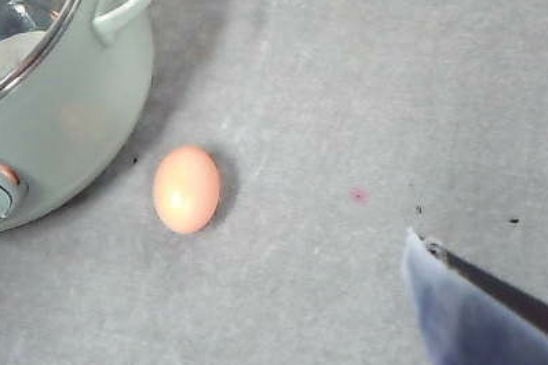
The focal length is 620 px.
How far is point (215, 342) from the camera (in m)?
0.372
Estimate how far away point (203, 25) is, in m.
0.492
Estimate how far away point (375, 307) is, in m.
0.360
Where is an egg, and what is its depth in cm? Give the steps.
Pixel: (186, 189)
Edge pixels: (186, 146), (186, 233)
Apparent span = 233 − 146 = 87 px
Actual span ≈ 5.5 cm
Depth = focal length × actual span ÷ apparent span = 620 × 5.5 ÷ 87 = 39.2 cm
